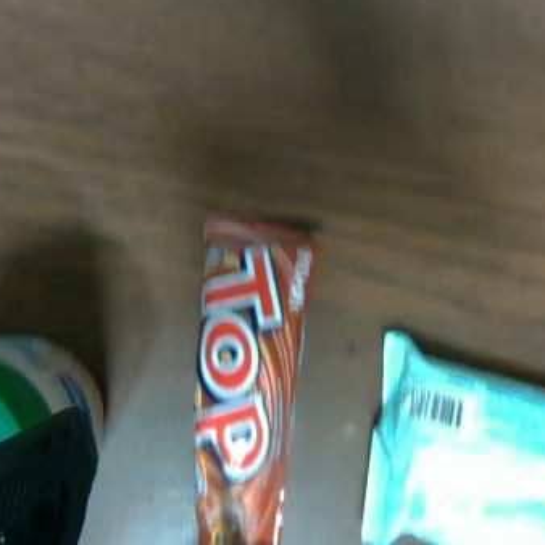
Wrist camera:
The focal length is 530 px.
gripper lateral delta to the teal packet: 59 mm to the right
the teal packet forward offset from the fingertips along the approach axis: 89 mm
